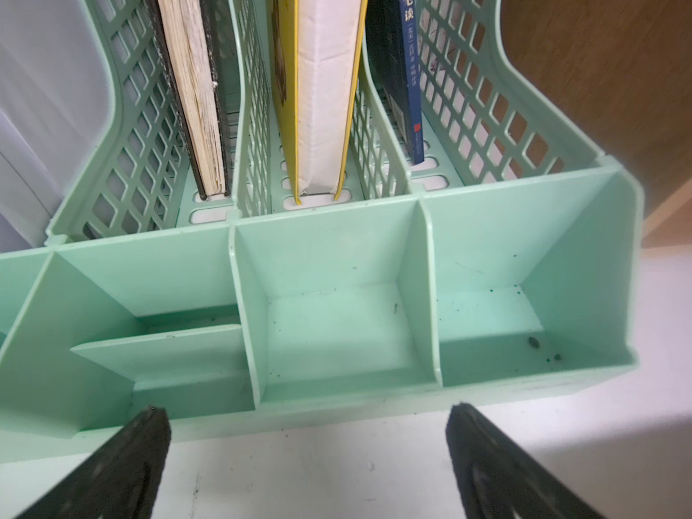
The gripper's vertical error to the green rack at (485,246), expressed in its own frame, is 2 cm up.
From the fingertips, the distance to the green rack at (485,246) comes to 12 cm.
